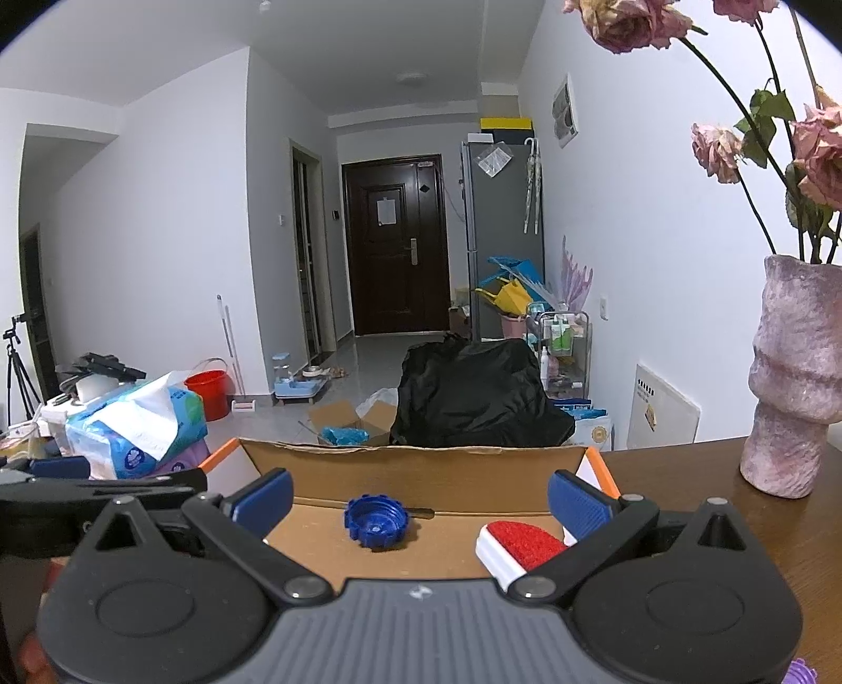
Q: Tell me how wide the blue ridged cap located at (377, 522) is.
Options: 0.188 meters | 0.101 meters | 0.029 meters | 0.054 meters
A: 0.054 meters
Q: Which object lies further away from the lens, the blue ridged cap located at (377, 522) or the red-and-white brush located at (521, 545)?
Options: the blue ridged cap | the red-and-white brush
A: the blue ridged cap
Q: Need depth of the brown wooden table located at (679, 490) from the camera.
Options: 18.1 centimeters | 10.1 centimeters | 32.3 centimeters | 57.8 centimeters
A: 32.3 centimeters
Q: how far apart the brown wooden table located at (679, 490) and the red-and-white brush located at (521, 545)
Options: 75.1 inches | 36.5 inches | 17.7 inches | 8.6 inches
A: 8.6 inches
